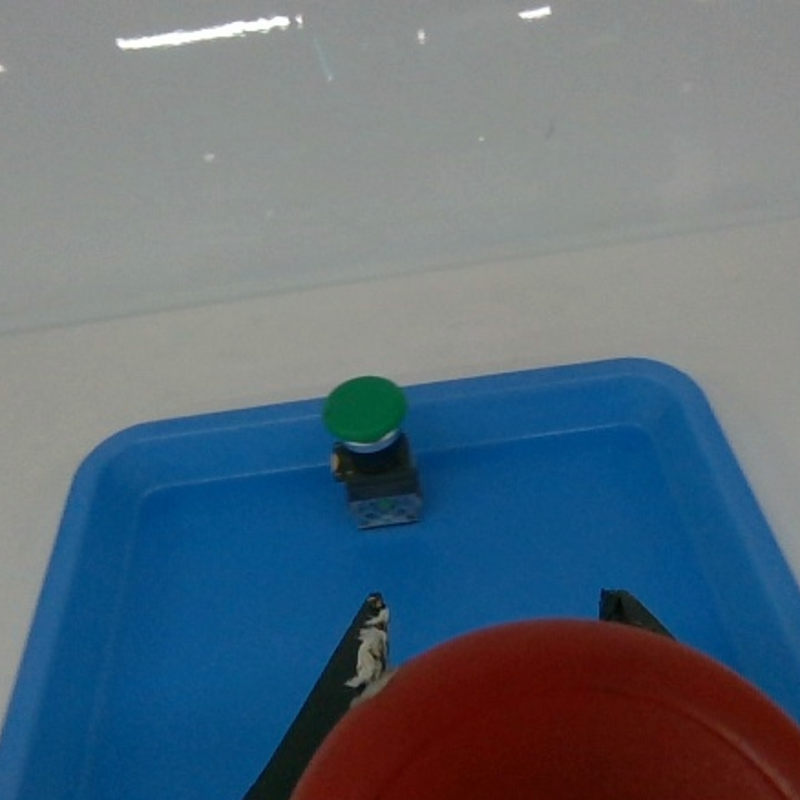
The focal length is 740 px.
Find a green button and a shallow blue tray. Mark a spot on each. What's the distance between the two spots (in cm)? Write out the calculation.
Green button: at (366, 411), depth ≈ 32.8 cm
Shallow blue tray: at (163, 733), depth ≈ 31.9 cm
Offset across the image ≈ 16.5 cm
Depth offset = 32.8 − 31.9 = 0.9 cm
Total distance = √(offset across the image² + depth offset²) = √(16.5² + 0.9²) = 16.5 cm
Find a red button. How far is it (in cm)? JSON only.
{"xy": [581, 769], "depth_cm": 6.3}
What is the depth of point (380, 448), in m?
0.33
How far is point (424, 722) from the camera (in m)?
0.07
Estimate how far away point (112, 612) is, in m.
0.36
